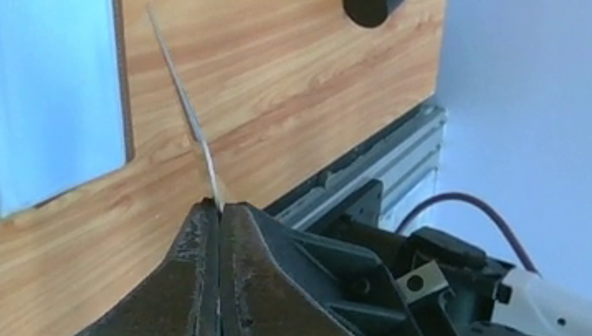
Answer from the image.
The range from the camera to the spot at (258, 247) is 116 mm.
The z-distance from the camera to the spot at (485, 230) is 871 mm.
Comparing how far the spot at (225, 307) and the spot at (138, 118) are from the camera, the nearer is the spot at (225, 307).
